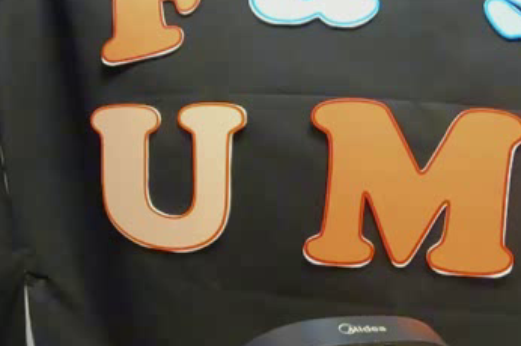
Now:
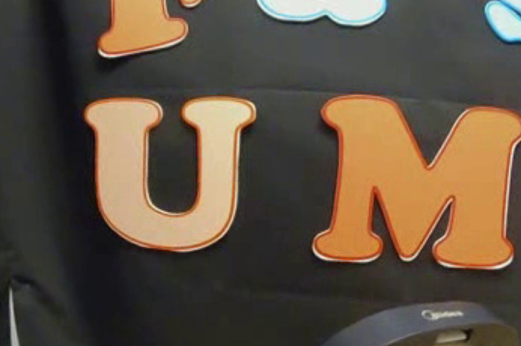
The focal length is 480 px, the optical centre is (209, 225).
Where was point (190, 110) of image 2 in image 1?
[185, 115]
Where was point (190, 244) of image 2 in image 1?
[187, 245]
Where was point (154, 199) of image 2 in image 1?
[154, 201]
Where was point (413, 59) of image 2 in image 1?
[407, 60]
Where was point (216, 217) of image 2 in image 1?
[210, 219]
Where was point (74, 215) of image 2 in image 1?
[85, 215]
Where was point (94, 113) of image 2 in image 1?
[99, 119]
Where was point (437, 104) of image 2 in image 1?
[431, 106]
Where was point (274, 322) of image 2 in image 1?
[268, 324]
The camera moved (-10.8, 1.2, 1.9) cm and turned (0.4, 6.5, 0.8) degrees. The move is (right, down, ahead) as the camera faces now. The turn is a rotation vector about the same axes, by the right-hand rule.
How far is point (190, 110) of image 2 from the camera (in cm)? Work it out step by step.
In image 1: (185, 115)
Lens distortion: too large to triangulate
Depth ≈ 84.6 cm
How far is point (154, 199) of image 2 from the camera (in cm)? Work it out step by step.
In image 1: (154, 201)
Lens distortion: small
Corrected for the turn = (154, 201) rotated by (-0.4, -6.5, -0.8) degrees = (98, 205)
Disparity in x = 98 - 154 = -56 px
Pixels from centre = 98 - 209 = -111 px
Depth = (focal length × move right - pixels from centre × move ahead) / disparity = (480 × (-10.8) - (-111) × 1.9) / (-56) = (-5184 - (-210.9)) / (-56) = -4973.1 / (-56) = 88.8 cm
